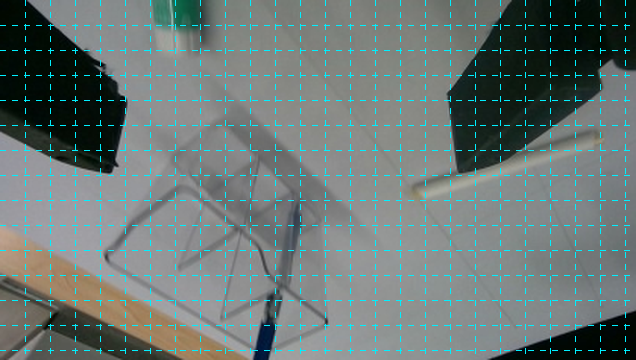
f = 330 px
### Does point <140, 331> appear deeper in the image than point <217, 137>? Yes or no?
Yes.

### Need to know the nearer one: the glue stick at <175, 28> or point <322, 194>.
glue stick at <175, 28>

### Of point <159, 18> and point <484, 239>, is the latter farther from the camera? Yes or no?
Yes.

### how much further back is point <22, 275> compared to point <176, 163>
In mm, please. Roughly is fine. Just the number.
131

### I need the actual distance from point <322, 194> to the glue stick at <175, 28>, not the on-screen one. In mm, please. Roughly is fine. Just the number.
160

